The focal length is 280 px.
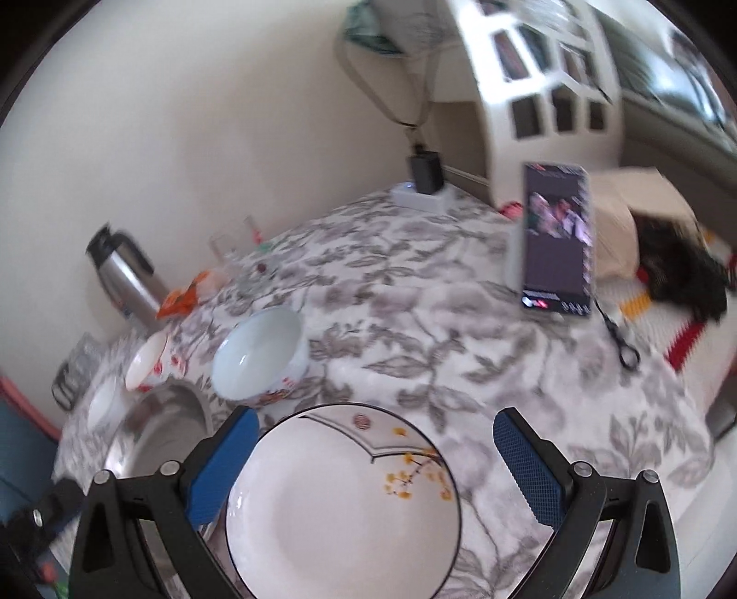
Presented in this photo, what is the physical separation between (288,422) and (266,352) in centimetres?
10.2

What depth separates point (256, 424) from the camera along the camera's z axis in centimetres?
10.3

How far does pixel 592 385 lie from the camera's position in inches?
7.04

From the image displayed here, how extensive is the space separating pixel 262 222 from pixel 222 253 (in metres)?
0.232

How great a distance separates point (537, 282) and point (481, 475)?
0.582ft

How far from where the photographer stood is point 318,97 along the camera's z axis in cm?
44.8

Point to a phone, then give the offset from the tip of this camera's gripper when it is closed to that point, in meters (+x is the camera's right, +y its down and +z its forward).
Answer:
(558, 240), offset (0.176, -0.118, 0.092)

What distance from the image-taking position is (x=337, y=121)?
0.493 m

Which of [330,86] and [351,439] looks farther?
[330,86]

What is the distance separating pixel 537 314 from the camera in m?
0.239

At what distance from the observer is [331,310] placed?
13.48 inches

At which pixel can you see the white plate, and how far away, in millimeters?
[341, 502], 188 millimeters

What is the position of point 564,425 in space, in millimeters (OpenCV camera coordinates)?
(145, 76, 170)

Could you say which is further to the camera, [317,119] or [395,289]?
[317,119]

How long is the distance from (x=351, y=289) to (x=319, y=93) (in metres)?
0.463

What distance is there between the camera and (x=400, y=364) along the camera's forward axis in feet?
0.848

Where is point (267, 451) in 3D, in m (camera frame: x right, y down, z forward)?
(-0.091, 0.108, 0.214)

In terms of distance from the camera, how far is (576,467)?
0.060 m

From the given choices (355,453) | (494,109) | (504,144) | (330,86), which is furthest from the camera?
(330,86)
